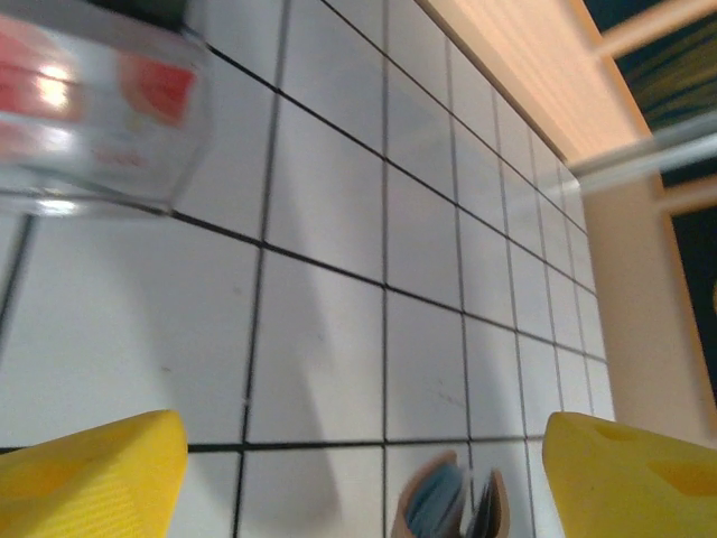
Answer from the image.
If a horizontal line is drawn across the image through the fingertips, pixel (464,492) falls below it.
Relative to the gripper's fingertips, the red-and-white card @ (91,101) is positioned 89 millimeters to the left, 58 millimeters up and 84 millimeters forward.
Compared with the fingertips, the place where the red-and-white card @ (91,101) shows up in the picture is higher.
